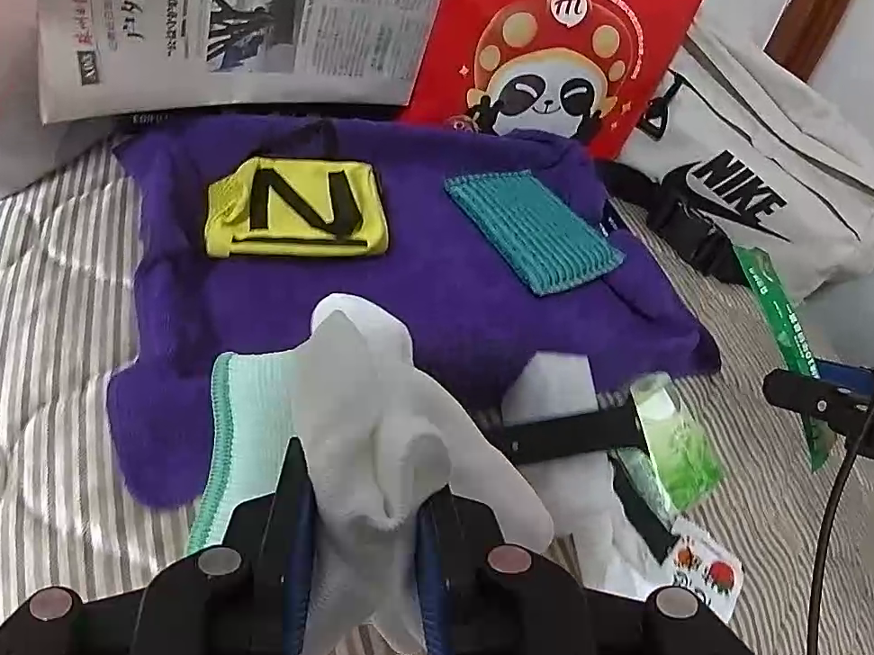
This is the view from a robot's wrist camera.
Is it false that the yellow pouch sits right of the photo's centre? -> yes
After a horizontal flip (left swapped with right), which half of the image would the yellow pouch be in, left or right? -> right
